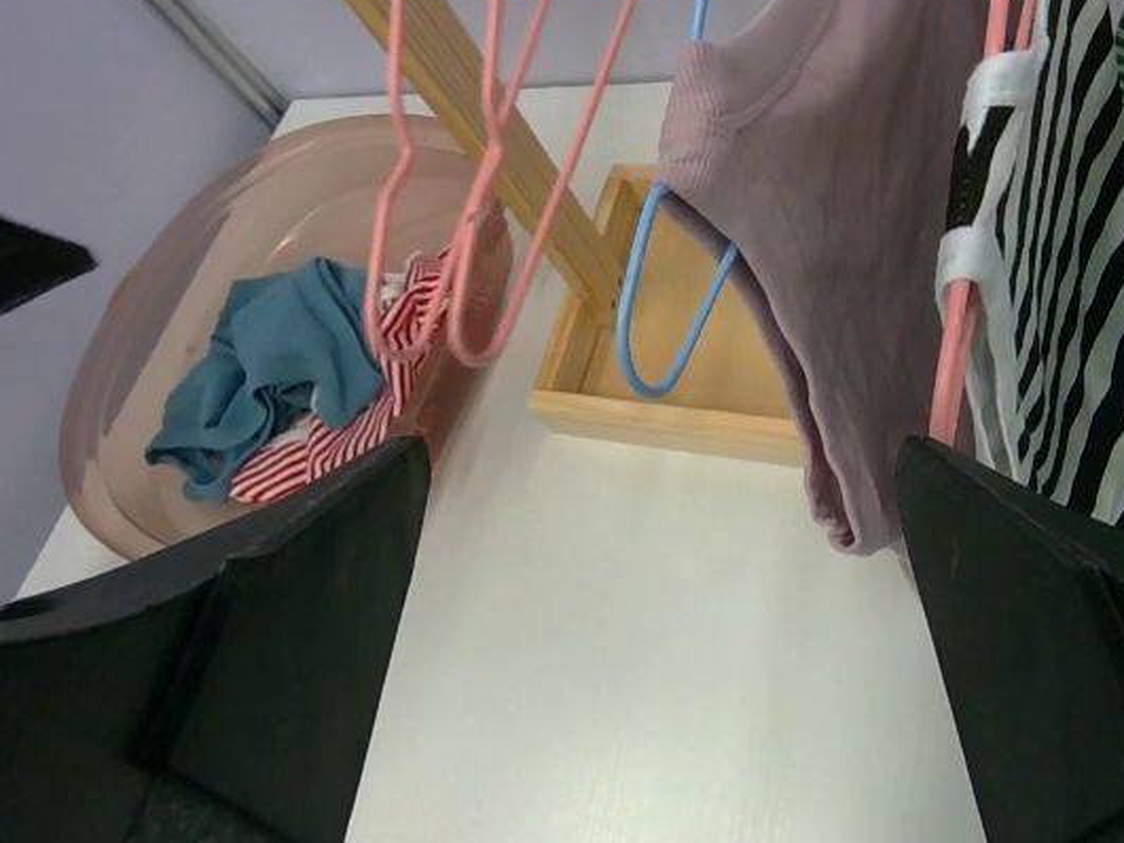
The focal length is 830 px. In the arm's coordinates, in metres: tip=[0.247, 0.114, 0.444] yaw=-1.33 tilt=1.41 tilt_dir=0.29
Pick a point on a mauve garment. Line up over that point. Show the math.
Mauve garment: pixel (809, 134)
Where the gripper would land: (868, 727)
Offset right in the picture ≈ 0.030 m (measured parallel to the ground, though from here the point appears left of the landing spot)
Offset up in the picture ≈ 0.141 m
Picture right, in the arm's axes = (cos(yaw), sin(yaw)) = (cos(-1.33), sin(-1.33)) = (0.238, -0.971)
Picture up, in the arm's axes = (-sin(yaw), cos(yaw)) = (0.971, 0.238)
Move = offset right × picture right + offset up × picture up = 0.030 × (0.238, -0.971) + 0.141 × (0.971, 0.238) = (0.144, 0.004) m
New position = tip + move = (0.247, 0.114) + (0.144, 0.004) = (0.391, 0.118) m
Distance to move = √(0.144² + 0.004²) = 0.144 m
Lined up before the move (within 0.02 m)? 0.144 ≥ 0.02, so no
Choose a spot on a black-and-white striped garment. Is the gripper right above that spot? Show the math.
Black-and-white striped garment: pixel (1080, 352)
Where the gripper would land: (868, 727)
Offset right in the picture ≈ 0.139 m
Offset up in the picture ≈ 0.150 m
Picture right, in the arm's axes = (cos(yaw), sin(yaw)) = (cos(-1.33), sin(-1.33)) = (0.238, -0.971)
Picture up, in the arm's axes = (-sin(yaw), cos(yaw)) = (0.971, 0.238)
Move = offset right × picture right + offset up × picture up = 0.139 × (0.238, -0.971) + 0.150 × (0.971, 0.238) = (0.179, -0.099) m
New position = tip + move = (0.247, 0.114) + (0.179, -0.099) = (0.426, 0.015) m
Distance to move = √(0.179² + (-0.099)²) = 0.205 m
Lined up (within 0.02 m)? 0.205 ≥ 0.02, so no
